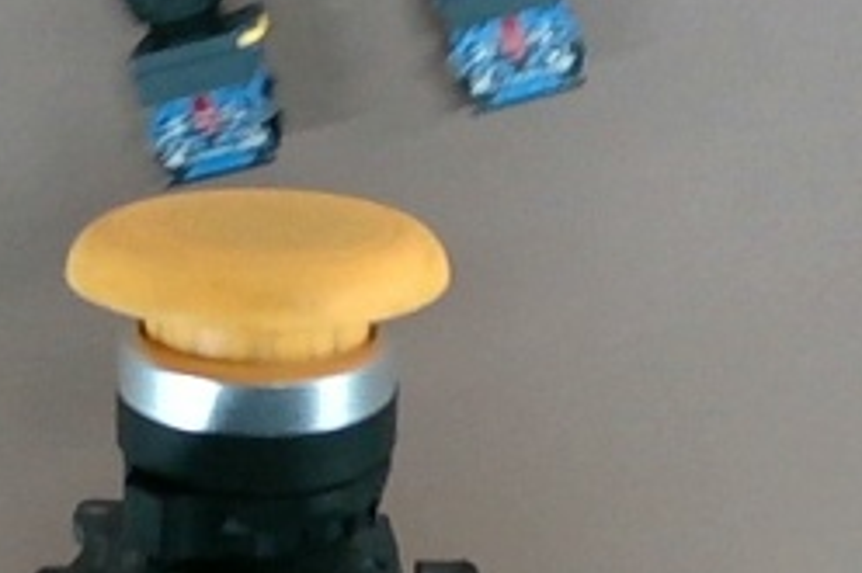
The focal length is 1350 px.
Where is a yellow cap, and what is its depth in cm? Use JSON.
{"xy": [251, 276], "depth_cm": 13.6}
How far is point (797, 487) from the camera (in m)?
0.435
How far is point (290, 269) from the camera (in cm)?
13.8
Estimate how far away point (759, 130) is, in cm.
40.1
